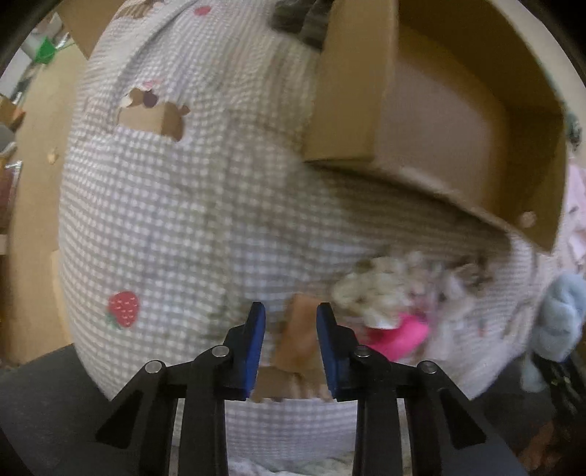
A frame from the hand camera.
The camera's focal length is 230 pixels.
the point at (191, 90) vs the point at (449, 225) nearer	The point at (191, 90).
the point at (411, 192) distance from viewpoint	14.3 cm.
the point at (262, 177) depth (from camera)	12.2 cm.
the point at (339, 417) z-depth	12.7 cm.
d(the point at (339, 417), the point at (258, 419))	5.8 cm.
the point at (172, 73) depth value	11.8 cm.
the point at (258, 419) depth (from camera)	11.5 cm.
